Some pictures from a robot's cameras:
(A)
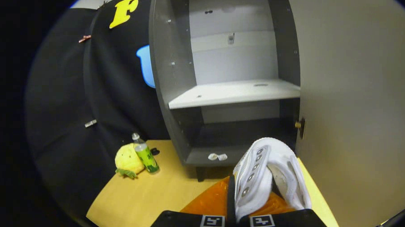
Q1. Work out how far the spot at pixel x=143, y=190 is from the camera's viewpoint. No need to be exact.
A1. ~0.45 m.

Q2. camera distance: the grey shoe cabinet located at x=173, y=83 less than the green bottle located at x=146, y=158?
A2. Yes.

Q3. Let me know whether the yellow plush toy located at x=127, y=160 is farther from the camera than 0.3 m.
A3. Yes.

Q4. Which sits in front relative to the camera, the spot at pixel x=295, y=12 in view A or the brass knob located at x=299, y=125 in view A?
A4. The spot at pixel x=295, y=12 in view A.

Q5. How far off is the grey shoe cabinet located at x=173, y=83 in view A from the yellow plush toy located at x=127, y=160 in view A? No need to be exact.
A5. ~0.41 m.

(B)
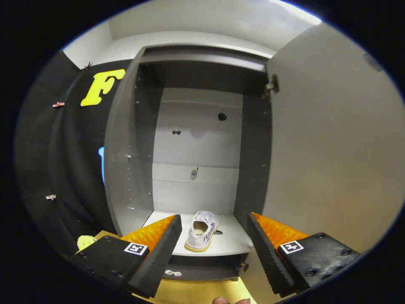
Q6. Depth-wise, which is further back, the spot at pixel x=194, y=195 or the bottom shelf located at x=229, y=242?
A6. The spot at pixel x=194, y=195.

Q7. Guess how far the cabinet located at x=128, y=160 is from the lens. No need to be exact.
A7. ~0.30 m.

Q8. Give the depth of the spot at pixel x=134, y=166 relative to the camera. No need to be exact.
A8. ~0.34 m.

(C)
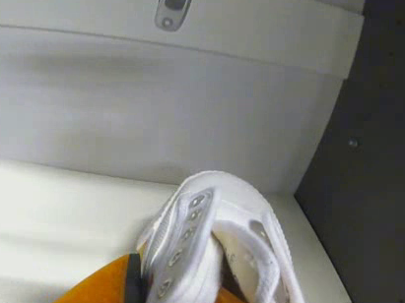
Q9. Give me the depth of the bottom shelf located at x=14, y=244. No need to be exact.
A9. ~0.19 m.

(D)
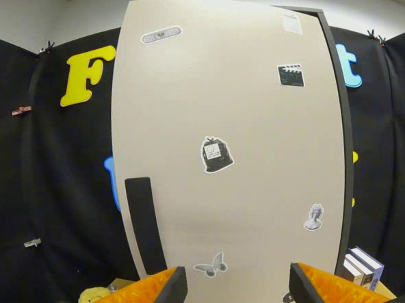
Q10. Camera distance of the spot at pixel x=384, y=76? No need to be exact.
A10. ~0.77 m.

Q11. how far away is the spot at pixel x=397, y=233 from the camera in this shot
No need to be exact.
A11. ~0.67 m.

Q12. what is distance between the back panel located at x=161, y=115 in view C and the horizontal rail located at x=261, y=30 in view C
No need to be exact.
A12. ~0.12 m.

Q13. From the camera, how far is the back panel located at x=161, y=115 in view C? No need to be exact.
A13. ~0.28 m.

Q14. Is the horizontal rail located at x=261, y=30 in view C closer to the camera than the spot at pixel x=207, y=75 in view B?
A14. Yes.

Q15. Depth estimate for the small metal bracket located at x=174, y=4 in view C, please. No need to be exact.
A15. ~0.23 m.

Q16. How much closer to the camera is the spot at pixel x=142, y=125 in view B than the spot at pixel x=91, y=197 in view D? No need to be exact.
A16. 0.37 m.

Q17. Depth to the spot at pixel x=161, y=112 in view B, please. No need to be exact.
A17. ~0.51 m.

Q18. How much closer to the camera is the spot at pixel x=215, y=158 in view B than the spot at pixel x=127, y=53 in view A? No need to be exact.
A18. 0.13 m.

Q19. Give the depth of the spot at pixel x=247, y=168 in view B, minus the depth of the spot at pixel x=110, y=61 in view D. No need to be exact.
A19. -0.36 m.

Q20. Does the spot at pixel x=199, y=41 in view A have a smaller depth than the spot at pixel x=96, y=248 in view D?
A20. Yes.

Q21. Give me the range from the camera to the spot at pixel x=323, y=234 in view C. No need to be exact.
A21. ~0.28 m.

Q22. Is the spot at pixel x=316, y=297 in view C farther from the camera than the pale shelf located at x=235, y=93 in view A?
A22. No.

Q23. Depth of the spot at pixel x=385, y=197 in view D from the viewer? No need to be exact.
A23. ~0.74 m.

